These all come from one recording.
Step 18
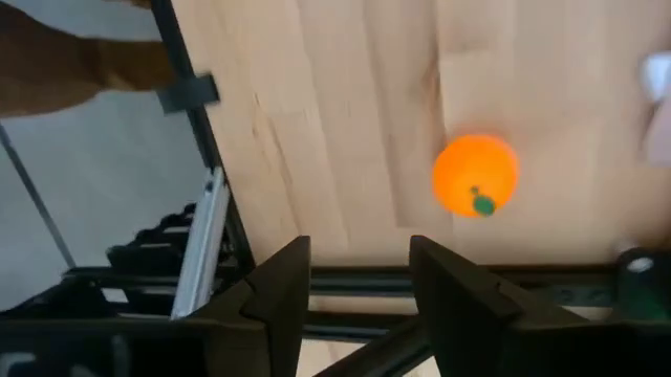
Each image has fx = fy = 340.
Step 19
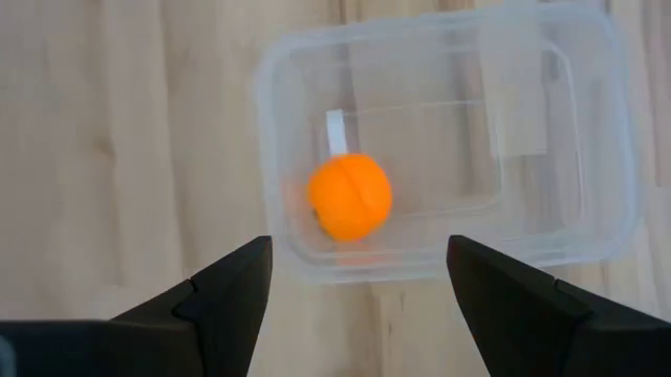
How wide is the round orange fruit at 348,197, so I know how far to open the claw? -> 4.6 centimeters
